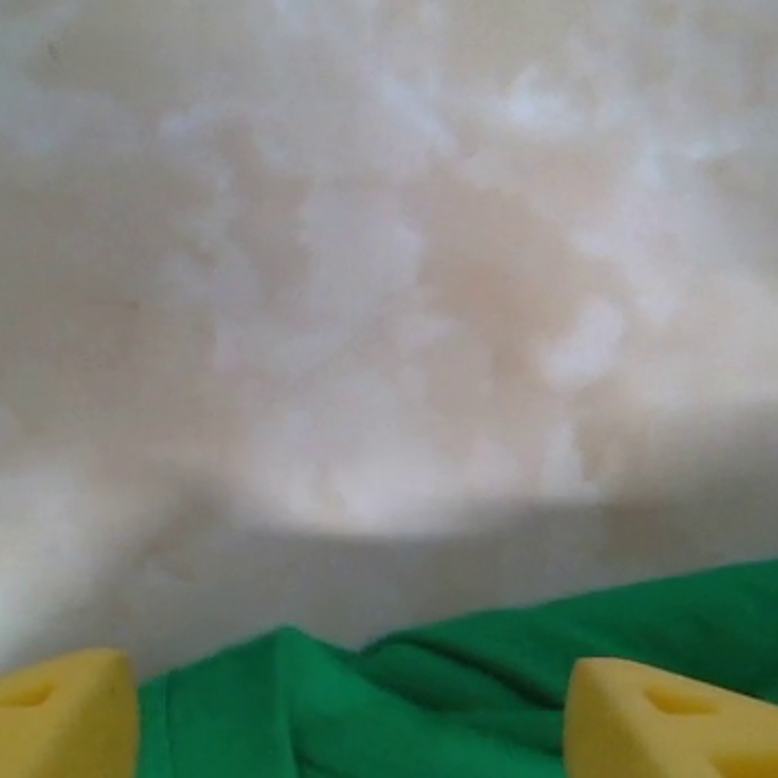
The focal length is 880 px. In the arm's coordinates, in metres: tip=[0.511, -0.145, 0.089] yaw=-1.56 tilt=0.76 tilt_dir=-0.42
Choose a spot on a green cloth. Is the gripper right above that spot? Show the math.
Green cloth: pixel (311, 774)
Where the gripper would land: (251, 663)
Error right in the image ≈ 0.010 m
Error up in the image ≈ -0.016 m
Image right, in the arm's axes = (cos(yaw), sin(yaw)) = (cos(-1.56), sin(-1.56)) = (0.011, -1.000)
Image up, in the arm's axes = (-sin(yaw), cos(yaw)) = (1.000, 0.011)
Move = error right × image right + error up × image up = 0.010 × (0.011, -1.000) + (-0.016) × (1.000, 0.011) = (-0.016, -0.010) m
Target = tip + move = (0.511, -0.145) + (-0.016, -0.010) = (0.495, -0.155) m
Length of the move = √((-0.016)² + (-0.010)²) = 0.019 m
Lined up (within 0.02 m)? 0.019 < 0.02, so yes
